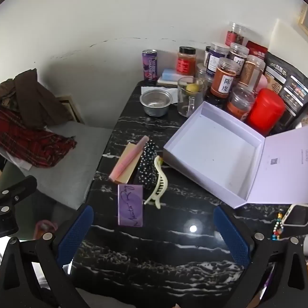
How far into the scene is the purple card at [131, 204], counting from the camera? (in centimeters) 28.0
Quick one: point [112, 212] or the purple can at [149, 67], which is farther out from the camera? purple can at [149, 67]
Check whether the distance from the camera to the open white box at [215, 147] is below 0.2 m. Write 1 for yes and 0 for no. 0
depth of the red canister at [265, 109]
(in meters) 0.320
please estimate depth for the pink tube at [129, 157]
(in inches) 12.7
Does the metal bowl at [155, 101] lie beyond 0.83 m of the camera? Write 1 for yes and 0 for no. 0
